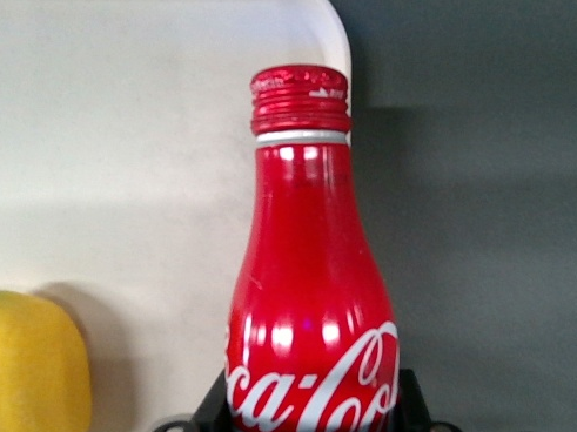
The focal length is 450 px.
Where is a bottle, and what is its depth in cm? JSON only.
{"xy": [310, 370], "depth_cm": 10.9}
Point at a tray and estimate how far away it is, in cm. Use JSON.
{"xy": [107, 146], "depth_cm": 18.0}
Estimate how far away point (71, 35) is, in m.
0.17
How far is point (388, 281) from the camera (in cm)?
18.9
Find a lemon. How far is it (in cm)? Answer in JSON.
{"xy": [24, 358], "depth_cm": 15.4}
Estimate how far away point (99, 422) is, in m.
0.20
